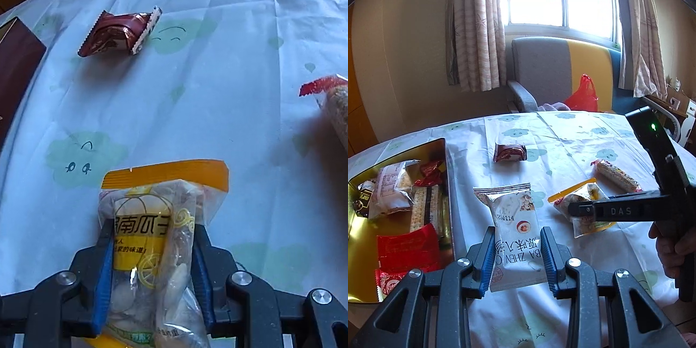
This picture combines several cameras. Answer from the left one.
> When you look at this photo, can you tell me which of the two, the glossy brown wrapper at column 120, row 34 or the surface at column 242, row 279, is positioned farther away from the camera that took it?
The glossy brown wrapper at column 120, row 34
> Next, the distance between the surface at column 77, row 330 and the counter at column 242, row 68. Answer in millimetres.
About 164 mm
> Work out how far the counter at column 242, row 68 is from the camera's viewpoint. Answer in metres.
About 0.161 m
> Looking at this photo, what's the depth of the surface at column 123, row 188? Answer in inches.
About 4.7 in
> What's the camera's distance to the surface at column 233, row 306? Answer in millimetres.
About 74 mm
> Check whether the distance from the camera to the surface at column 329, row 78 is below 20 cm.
Yes
